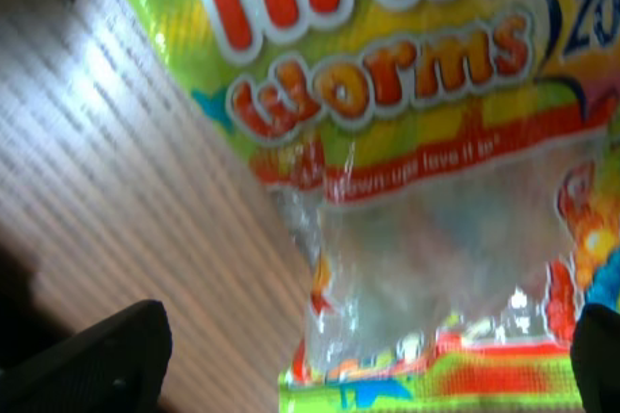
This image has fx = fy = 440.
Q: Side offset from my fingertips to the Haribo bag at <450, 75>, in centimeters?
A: right 1.7
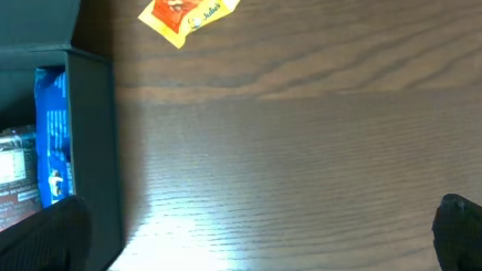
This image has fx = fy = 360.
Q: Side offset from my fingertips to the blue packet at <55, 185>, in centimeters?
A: left 16.6
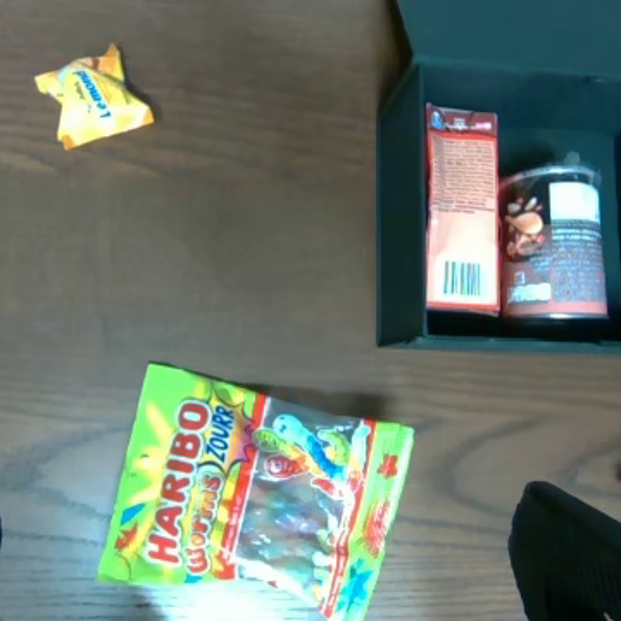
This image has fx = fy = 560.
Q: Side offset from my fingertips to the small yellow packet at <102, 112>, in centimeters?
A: left 10.2
